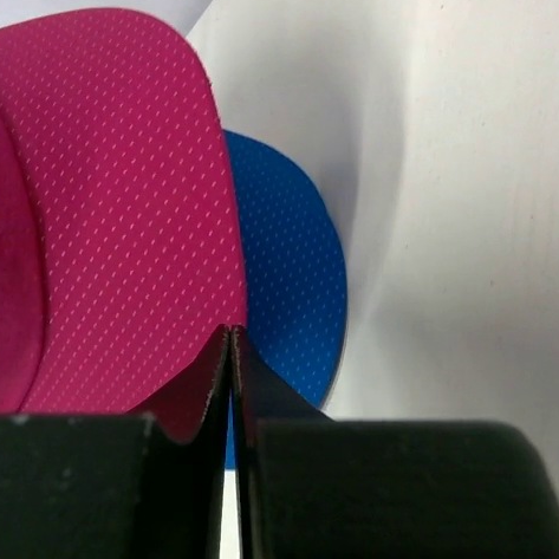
Suppose the camera faces due south. Is the blue brim @ x=290, y=236 on the east or west side of the pink brim @ x=101, y=92? Answer in JSON.
Answer:
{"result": "west"}
To look directly at the pink brim @ x=101, y=92, should a person sharing the camera's viewpoint turn left or right? Answer in JSON.
Answer:
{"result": "left"}
In OpenGL-style texture coordinates with v = 0 at the bottom of the image, which has the greater v, the pink brim @ x=101, y=92 or the blue brim @ x=290, y=236? Answer in JSON.
Answer:
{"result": "the pink brim"}
If the arm picks up the pink hat @ x=47, y=262 and sets it down on the blue brim @ x=290, y=236, is its sideways motion in the image leftward? Answer in JSON.
Answer:
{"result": "no"}
With y measured upward from the image's bottom edge, which of the pink hat @ x=47, y=262 or the pink brim @ x=101, y=92 comes first when sorting by y ascending? Answer in JSON.
Answer:
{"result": "the pink hat"}
If the pink hat @ x=47, y=262 were slid straight up to the top edge of the photo, would it still be in the left half? Answer in JSON.
Answer:
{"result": "yes"}
